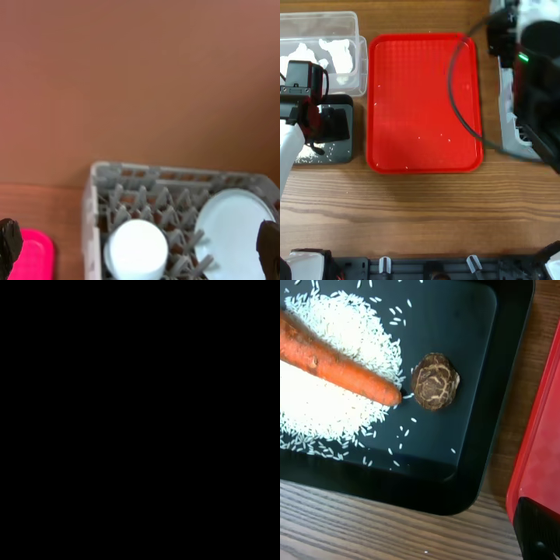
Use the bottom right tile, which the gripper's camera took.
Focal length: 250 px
Which way must you shift to be aligned with the black tray located at (464,327): left or right? Tell me briefly.
Answer: From what I can see, right.
Which vertical way does the arm shift, in its camera's picture, to aim straight at the orange carrot located at (307,350)? Tell me briefly.
Answer: Go up.
Please tell me if, in the camera image, the end effector must shift up or down to be aimed at the black tray located at (464,327). Tell me briefly.
Answer: Move up in the image.
what's the side-to-side gap from the fingers to the orange carrot located at (307,350)
Tell me briefly.
Answer: It's 2.5 inches to the left.
What's the approach-axis offset to the orange carrot located at (307,350) from the fingertips? Tell me briefly.
Answer: Looks like 4.6 inches.
